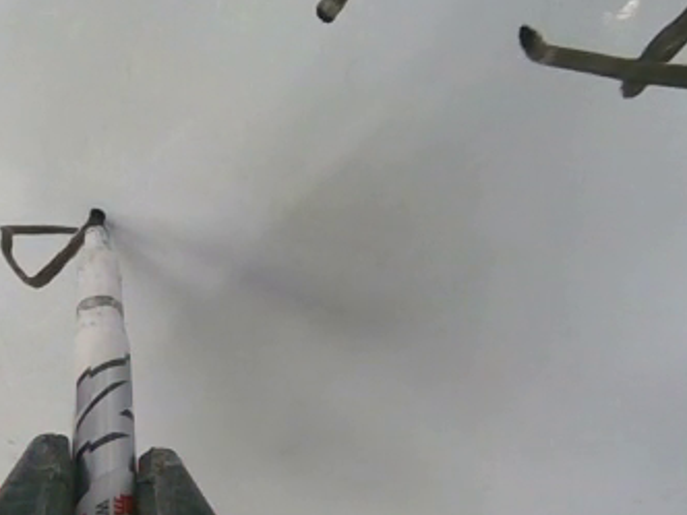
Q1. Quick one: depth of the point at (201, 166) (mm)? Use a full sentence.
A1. The point at (201, 166) has a depth from the camera of 163 millimetres.

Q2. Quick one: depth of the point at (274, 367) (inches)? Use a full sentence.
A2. In camera coordinates, the point at (274, 367) has a depth of 7.8 inches.

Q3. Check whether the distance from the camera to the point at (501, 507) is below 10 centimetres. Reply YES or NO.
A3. NO

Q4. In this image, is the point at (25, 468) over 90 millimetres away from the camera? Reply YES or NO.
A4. YES

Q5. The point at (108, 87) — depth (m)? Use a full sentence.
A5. The estimated depth of the point at (108, 87) from the camera is 0.155 metres.

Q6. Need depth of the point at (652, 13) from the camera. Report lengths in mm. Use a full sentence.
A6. The point at (652, 13) has a depth from the camera of 131 millimetres.

